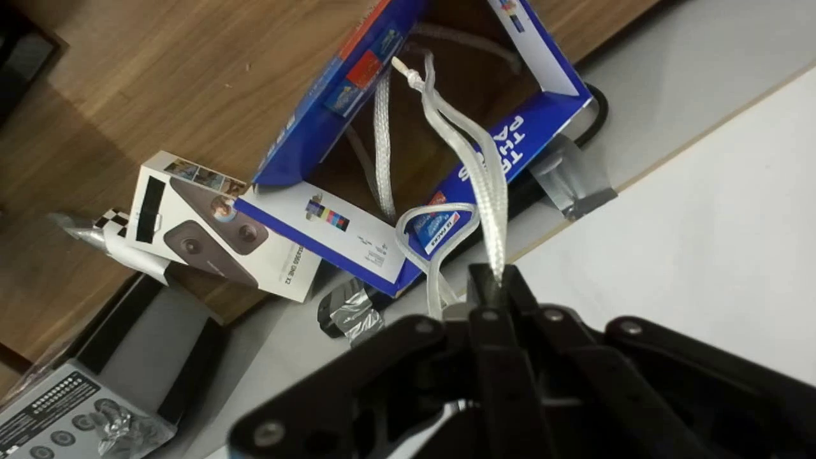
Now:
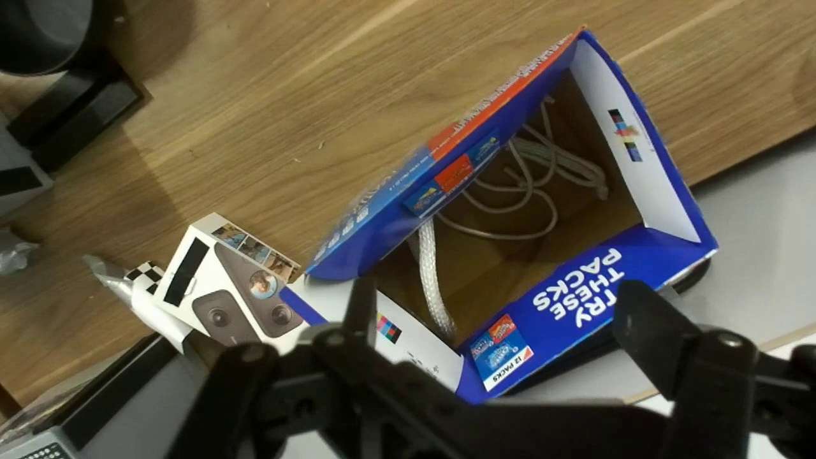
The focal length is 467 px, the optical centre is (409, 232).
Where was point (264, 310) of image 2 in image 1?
[231, 231]
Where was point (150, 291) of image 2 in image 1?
[121, 234]
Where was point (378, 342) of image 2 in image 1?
[330, 232]
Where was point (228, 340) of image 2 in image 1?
[206, 265]
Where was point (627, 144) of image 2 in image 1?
[512, 17]
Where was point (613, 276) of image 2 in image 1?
[517, 139]
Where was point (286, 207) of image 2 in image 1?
[229, 133]
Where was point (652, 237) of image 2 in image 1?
[549, 99]
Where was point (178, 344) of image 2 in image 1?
[161, 277]
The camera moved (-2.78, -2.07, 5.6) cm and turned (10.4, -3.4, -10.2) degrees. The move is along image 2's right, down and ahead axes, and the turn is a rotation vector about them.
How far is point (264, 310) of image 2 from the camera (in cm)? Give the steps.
In image 1: (231, 231)
Lens distortion: small
With the camera's turn undone = (231, 231) rotated by (-10.4, 3.4, 10.2) degrees = (256, 286)
Parallax in y = 286 - 310 = -24 px
Pixels from centre = 286 - 232 = 54 px
Depth = (focal length * move down - pixels from centre * move ahead) / parallax = (467 * (-2.07) - 54 * 5.6) / (-24) = (-966.69 - 302.4) / (-24) = -1269.09 / (-24) = 52.9 cm
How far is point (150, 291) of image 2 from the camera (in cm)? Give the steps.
In image 1: (121, 234)
Lens distortion: small
With the camera's turn undone = (121, 234) rotated by (-10.4, 3.4, 10.2) degrees = (153, 270)
Parallax in y = 270 - 291 = -21 px
Pixels from centre = 270 - 232 = 38 px
Depth = (focal length * move down - pixels from centre * move ahead) / parallax = (467 * (-2.07) - 38 * 5.6) / (-21) = (-966.69 - 212.8) / (-21) = -1179.49 / (-21) = 56.2 cm
